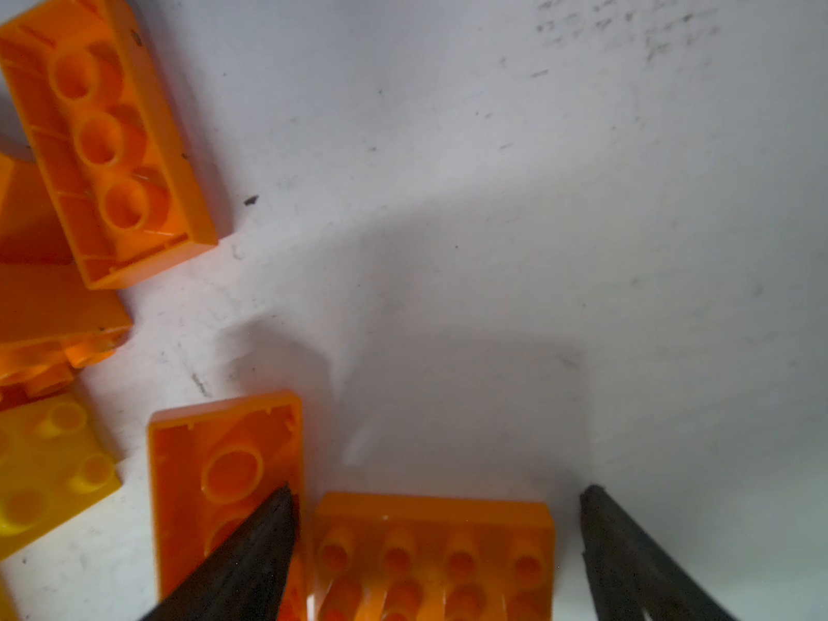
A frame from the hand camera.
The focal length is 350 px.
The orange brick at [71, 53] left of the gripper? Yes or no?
yes
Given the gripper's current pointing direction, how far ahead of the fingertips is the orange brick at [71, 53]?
about 4.3 centimeters
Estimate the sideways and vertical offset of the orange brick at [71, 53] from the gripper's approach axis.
9.5 centimeters left; 10.2 centimeters up
